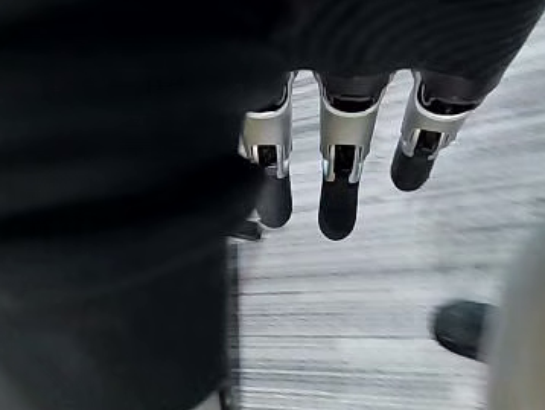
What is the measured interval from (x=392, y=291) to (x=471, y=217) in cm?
13.1

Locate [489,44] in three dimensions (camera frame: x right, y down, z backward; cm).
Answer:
(3.4, -2.5, -7.3)

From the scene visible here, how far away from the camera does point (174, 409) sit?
5.9 cm

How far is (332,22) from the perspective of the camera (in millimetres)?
64

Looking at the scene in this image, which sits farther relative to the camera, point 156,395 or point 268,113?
point 268,113

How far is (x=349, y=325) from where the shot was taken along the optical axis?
58.3 centimetres

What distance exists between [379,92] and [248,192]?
76mm

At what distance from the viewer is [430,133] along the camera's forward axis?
13.3cm

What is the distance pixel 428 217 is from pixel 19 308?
21.50 inches

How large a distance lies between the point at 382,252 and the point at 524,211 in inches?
6.67

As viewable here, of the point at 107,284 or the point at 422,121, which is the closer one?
the point at 107,284

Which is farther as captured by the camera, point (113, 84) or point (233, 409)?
point (233, 409)

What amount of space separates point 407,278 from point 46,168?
54.8 centimetres

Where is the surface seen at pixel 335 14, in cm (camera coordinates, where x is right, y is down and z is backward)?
(0.8, -2.5, -6.2)

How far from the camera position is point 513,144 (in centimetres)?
51.6

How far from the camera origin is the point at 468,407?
1.627 ft

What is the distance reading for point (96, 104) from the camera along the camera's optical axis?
46 mm

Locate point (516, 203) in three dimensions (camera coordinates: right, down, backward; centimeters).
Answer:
(27.6, -0.2, -50.3)

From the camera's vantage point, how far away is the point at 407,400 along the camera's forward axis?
0.531 m

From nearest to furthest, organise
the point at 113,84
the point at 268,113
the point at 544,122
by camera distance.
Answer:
the point at 113,84
the point at 268,113
the point at 544,122

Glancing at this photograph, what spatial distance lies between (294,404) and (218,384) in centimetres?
59.4

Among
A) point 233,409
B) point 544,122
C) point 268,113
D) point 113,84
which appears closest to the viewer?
point 113,84

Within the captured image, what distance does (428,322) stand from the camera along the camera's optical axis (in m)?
0.532
